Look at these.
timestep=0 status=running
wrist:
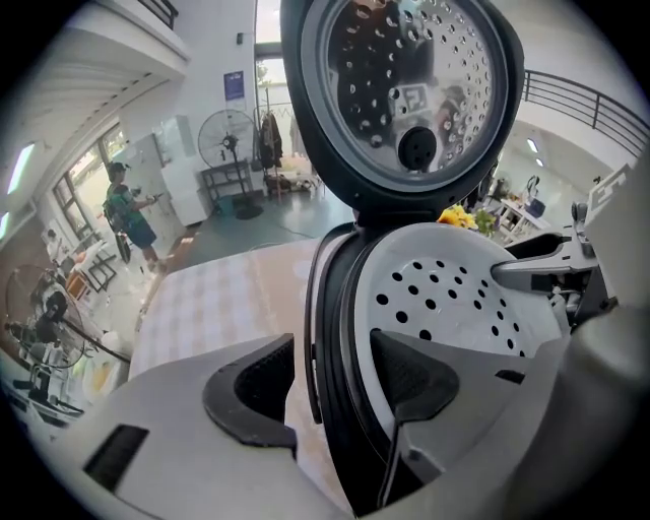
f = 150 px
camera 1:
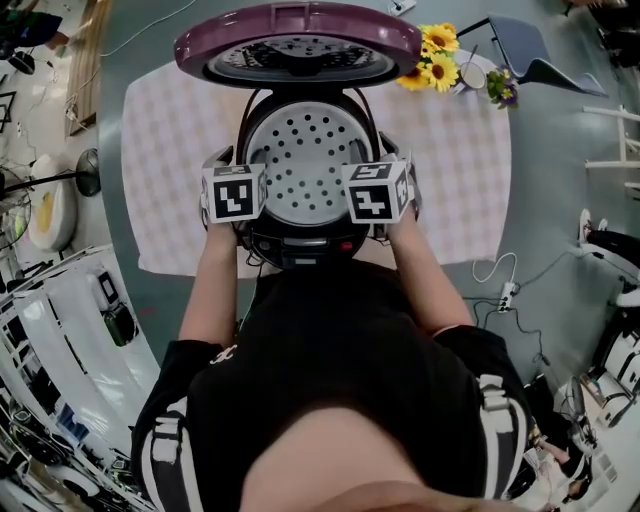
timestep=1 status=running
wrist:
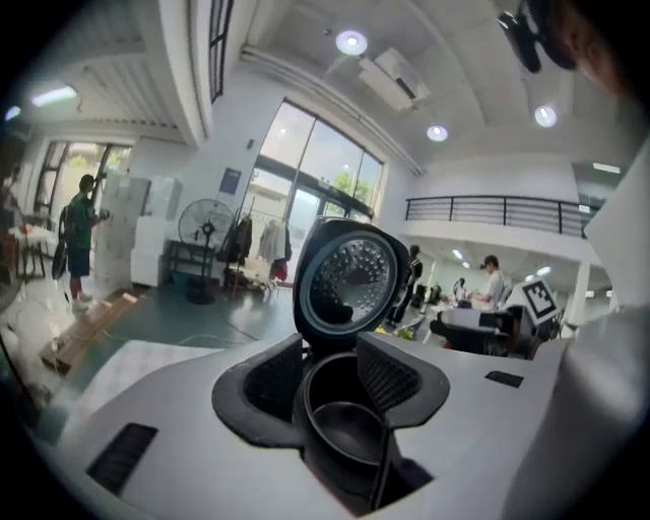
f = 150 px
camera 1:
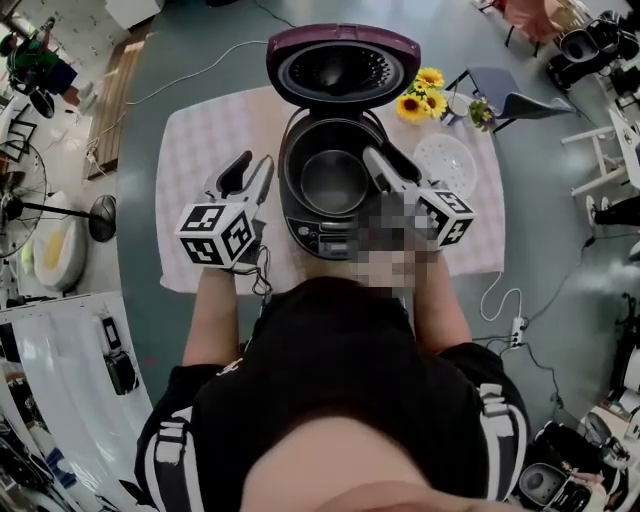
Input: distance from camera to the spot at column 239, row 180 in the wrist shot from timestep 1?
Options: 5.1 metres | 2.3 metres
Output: 2.3 metres
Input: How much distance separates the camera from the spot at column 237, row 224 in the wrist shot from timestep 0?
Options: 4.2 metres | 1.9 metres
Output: 1.9 metres
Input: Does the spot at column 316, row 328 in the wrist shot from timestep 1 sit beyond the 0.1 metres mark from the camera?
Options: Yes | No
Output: Yes
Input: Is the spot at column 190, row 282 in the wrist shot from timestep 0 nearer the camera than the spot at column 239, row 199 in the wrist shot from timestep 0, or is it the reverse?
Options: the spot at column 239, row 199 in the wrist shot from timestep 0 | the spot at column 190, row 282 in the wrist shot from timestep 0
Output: the spot at column 190, row 282 in the wrist shot from timestep 0
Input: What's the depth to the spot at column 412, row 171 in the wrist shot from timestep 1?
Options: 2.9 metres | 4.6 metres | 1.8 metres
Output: 4.6 metres
